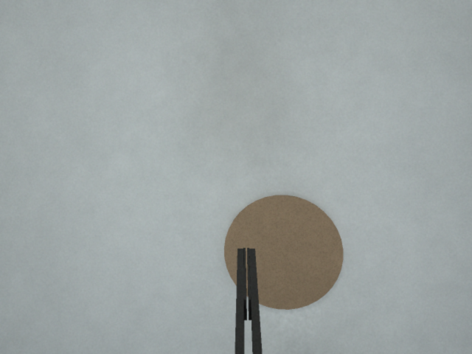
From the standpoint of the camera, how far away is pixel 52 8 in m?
0.231

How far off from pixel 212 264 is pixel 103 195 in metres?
0.113

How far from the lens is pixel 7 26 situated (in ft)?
0.781

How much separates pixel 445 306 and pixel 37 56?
394mm

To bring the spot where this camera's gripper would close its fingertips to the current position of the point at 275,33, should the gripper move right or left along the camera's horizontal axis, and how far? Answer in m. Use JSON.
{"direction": "right", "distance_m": 0.024}

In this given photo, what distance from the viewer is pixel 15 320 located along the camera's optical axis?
0.268 meters

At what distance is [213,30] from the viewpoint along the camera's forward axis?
0.217m

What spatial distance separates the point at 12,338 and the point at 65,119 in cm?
22.3

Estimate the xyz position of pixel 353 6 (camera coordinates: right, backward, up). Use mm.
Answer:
(86, -203, 125)

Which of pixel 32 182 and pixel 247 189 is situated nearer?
pixel 247 189

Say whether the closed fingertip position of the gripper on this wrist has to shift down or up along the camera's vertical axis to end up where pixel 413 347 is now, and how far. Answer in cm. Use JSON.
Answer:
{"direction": "down", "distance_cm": 9.4}

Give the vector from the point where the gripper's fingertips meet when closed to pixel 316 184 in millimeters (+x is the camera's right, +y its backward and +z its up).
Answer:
(59, -66, 39)

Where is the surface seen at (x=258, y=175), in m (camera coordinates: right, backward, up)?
(0.018, -0.224, 0.002)

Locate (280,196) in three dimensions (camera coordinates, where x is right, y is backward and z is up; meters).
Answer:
(0.035, -0.220, -0.016)

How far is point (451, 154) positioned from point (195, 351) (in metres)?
0.266

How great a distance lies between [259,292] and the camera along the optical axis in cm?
23.0

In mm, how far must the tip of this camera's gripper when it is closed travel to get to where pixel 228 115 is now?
118

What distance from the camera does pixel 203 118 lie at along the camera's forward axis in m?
0.225

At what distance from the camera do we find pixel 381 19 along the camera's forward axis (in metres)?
0.201

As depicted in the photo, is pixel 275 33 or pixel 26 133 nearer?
pixel 275 33

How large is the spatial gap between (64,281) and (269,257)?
192 millimetres

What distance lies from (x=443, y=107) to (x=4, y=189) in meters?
0.376

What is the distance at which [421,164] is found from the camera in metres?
0.208

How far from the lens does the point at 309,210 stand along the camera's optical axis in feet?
0.716
